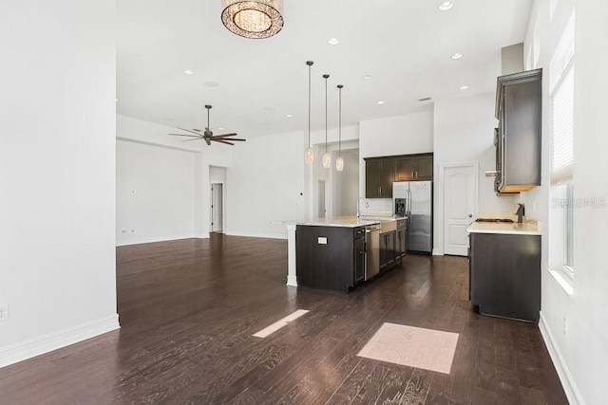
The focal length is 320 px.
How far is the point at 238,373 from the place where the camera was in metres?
2.22

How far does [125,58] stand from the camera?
506 centimetres

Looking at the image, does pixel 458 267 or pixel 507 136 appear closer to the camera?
pixel 507 136

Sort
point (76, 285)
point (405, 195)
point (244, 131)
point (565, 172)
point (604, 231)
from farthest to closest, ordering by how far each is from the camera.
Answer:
point (244, 131), point (405, 195), point (76, 285), point (565, 172), point (604, 231)

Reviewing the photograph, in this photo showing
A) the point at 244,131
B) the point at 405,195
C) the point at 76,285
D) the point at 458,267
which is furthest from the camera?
the point at 244,131

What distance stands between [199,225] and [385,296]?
8.10 metres

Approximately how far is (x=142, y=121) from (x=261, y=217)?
468 centimetres

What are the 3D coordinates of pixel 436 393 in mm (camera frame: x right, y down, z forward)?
(815, 1174, 1982)

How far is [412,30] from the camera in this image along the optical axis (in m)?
4.27

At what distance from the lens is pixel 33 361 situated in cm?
237

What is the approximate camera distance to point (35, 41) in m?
2.49

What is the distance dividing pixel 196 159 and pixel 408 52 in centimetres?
794

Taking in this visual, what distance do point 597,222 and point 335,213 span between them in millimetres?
10494

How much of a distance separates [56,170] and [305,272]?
304 cm

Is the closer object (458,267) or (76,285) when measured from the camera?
(76,285)

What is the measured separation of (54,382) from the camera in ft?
6.91

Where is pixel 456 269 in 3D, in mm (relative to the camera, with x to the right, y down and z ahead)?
(2707, 1198, 5723)

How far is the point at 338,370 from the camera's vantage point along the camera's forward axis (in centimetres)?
226

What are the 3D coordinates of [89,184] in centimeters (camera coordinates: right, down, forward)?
(-189, -16, 284)

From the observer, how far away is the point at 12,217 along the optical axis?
238 cm

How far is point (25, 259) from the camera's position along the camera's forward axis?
245 centimetres

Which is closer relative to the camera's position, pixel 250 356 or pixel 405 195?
pixel 250 356

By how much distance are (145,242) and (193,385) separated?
8.34m
